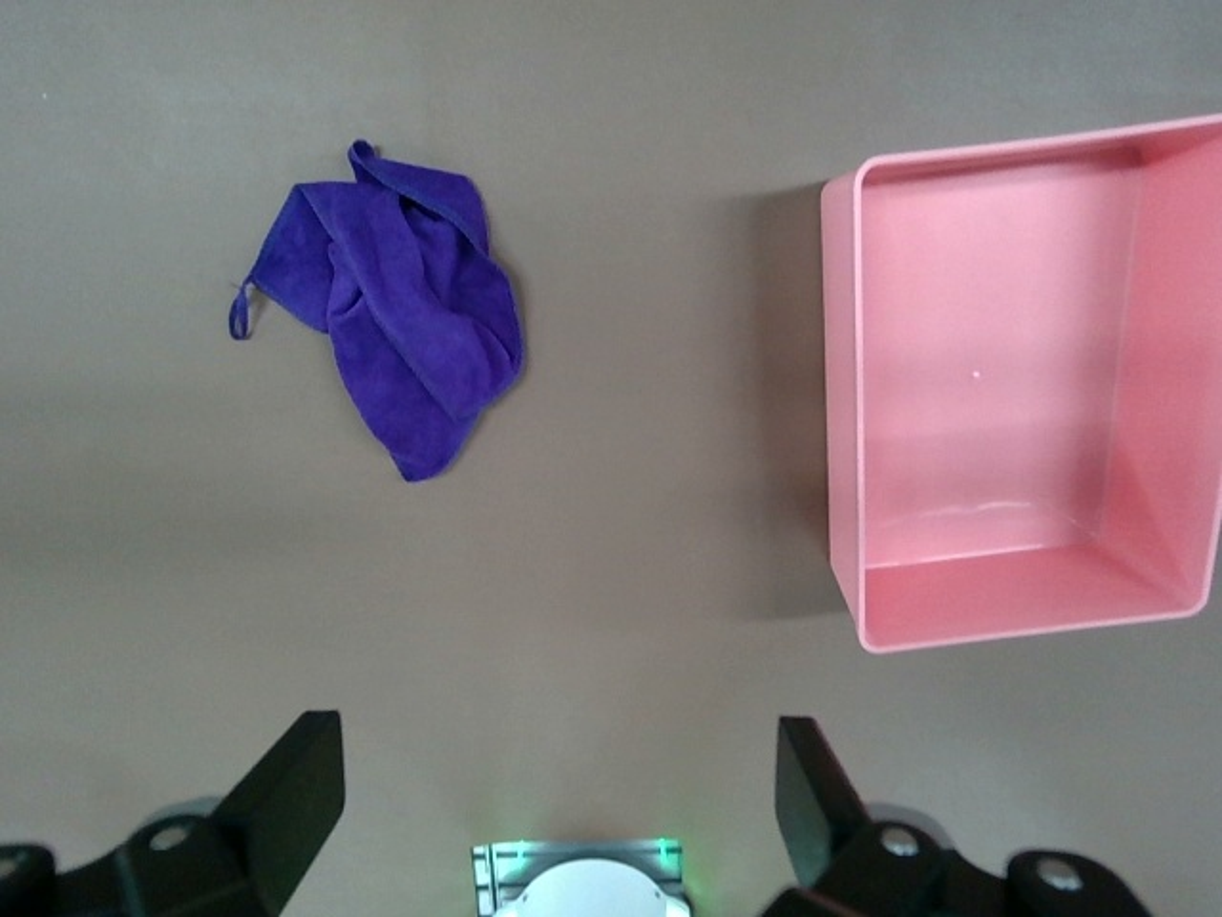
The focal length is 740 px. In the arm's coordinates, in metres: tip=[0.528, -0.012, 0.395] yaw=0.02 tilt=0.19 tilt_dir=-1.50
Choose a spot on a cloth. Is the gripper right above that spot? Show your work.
Cloth: pixel (379, 258)
Going straight down, the gripper lands at: (588, 378)
Offset right in the image ≈ -0.137 m
Offset up in the image ≈ 0.089 m
Image right, in the arm's axes = (cos(yaw), sin(yaw)) = (cos(0.02), sin(0.02)) = (1.000, 0.020)
Image up, in the arm's axes = (-sin(yaw), cos(yaw)) = (-0.020, 1.000)
Move = offset right × image right + offset up × image up = -0.137 × (1.000, 0.020) + 0.089 × (-0.020, 1.000) = (-0.139, 0.086) m
New position = tip + move = (0.528, -0.012) + (-0.139, 0.086) = (0.389, 0.074) m
Distance to move = √((-0.139)² + 0.086²) = 0.163 m
Lined up (within 0.02 m)? 0.163 ≥ 0.02, so no
